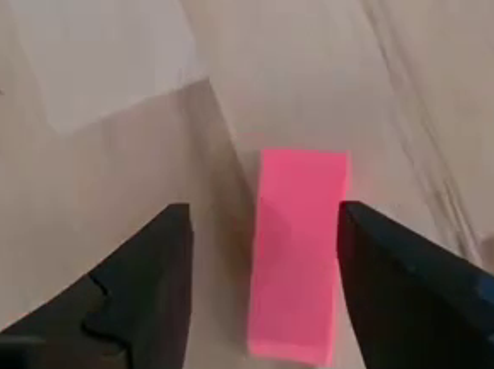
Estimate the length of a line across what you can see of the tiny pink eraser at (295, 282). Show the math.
Actual span ≈ 4.6 cm
Edge pixels: (289, 359), (306, 151)
Span in pixels = √((306 - 289)² + (359 - 151)²) = 209 px
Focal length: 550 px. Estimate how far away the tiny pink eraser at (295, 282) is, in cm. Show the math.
Distance = focal length × actual span / span in pixels = 550 × 4.6 / 209 = 12.1 cm
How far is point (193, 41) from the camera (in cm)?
13.6
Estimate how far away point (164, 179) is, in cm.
13.8
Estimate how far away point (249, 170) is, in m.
0.133
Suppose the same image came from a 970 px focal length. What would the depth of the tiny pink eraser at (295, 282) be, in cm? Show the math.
Distance = focal length × actual span / span in pixels = 970 × 4.6 / 209 = 21.3 cm
